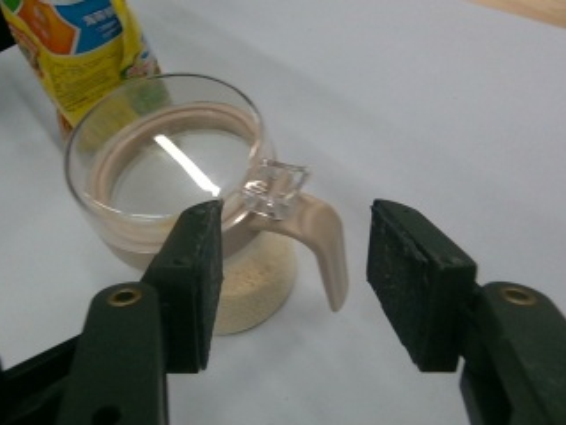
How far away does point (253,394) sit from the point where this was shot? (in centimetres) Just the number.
18.5

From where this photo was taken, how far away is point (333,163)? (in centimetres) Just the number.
26.4

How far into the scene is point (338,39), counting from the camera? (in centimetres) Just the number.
35.0

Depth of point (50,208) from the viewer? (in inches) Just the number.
10.9

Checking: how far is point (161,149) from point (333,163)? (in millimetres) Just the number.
126

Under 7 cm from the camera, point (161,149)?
No

